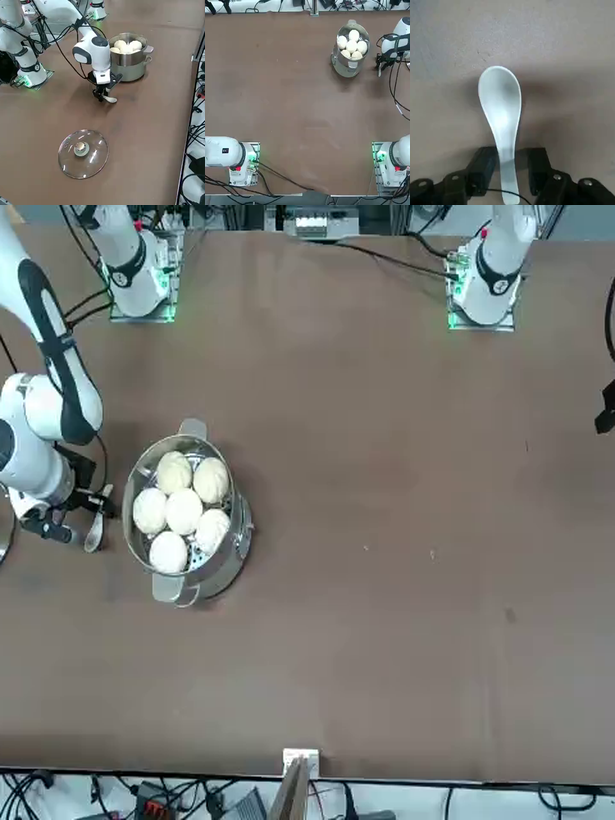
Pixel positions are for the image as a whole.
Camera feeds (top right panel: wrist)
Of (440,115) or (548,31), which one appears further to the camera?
(440,115)

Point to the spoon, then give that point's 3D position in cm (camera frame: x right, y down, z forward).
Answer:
(500, 113), at (-1.1, 1.0, 15.1)

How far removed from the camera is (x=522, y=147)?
0.165 meters

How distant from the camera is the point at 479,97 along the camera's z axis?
0.151 metres

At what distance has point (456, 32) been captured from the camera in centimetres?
14.5

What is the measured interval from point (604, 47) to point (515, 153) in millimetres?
131

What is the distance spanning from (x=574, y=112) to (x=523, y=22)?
0.093 metres

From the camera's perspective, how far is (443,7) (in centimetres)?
14.2

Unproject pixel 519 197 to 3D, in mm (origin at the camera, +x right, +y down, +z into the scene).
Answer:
(7, 100, 171)

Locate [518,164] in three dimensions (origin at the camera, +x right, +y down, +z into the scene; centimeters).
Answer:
(0.6, 6.4, 16.9)

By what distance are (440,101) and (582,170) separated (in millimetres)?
158

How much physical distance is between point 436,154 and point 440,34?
115mm

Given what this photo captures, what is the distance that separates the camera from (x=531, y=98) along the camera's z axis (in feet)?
0.506

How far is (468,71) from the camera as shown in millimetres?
152

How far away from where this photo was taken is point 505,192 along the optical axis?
0.168m

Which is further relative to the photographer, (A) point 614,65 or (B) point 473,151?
(B) point 473,151

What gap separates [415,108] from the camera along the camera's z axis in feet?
0.531
